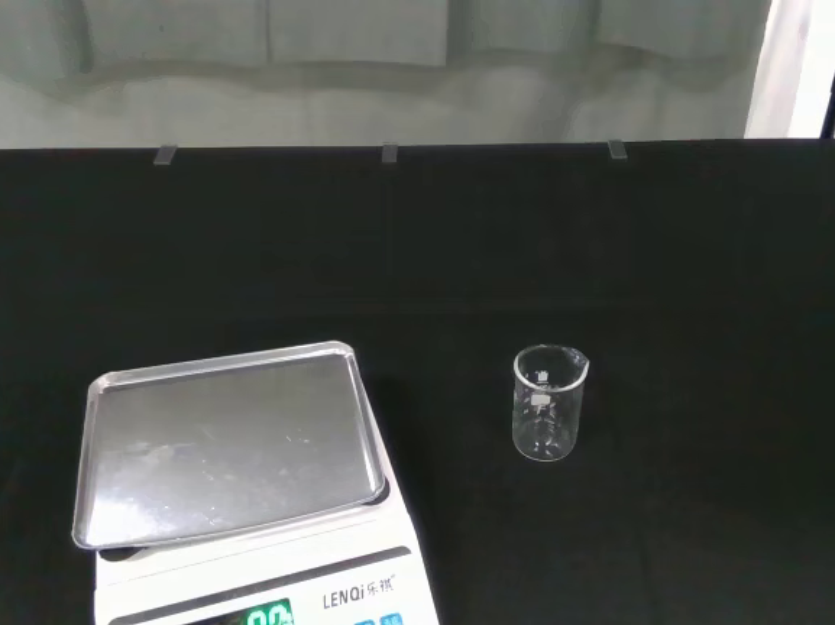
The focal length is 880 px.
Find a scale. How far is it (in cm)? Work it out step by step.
Pixel: (245, 520)
Edges: (95, 552), (405, 508)
Span in pixels = √((405 − 95)² + (552 − 508)²) = 313 px
Physical span ≈ 18.4 cm
Depth = focal length × physical span / span in pixels = 880 × 18.4 / 313 = 51.7 cm
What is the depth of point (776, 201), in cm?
96.9
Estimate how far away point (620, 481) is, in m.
0.657
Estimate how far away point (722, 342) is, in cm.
78.5
